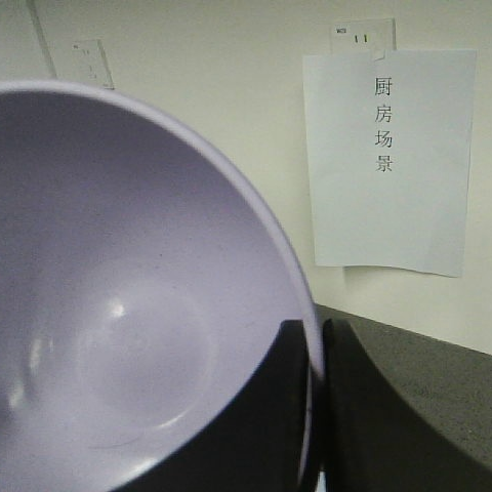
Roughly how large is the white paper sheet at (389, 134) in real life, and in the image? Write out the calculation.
Actual size ≈ 29.1 cm
Edge pixels: (389, 51), (389, 265)
Apparent size = 265 − 51 = 214 px
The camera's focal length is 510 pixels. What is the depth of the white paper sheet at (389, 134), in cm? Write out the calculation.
Depth = focal length × actual size ÷ apparent size = 510 × 29.1 ÷ 214 = 69.4 cm
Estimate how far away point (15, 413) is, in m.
0.160
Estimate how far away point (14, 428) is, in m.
0.158
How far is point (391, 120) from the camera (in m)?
0.629
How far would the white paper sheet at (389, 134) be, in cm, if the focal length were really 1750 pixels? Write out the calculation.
Depth = focal length × actual size ÷ apparent size = 1750 × 29.1 ÷ 214 = 238.0 cm
